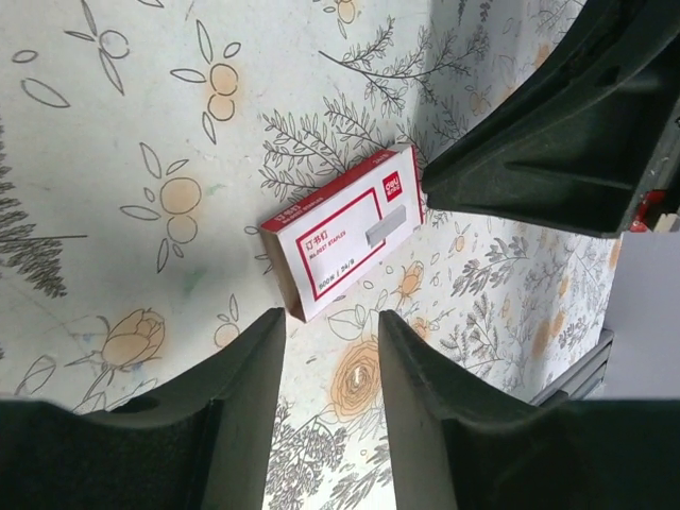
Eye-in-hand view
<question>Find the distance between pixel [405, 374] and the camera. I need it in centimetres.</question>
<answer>~9.0 centimetres</answer>
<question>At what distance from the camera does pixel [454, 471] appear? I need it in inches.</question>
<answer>~2.1 inches</answer>
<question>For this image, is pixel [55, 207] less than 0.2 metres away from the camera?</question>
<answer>yes</answer>
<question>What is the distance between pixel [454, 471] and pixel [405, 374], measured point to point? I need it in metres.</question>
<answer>~0.036 metres</answer>
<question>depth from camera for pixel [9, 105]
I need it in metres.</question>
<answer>~0.099 metres</answer>
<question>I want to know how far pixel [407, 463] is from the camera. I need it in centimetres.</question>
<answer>~8.6 centimetres</answer>
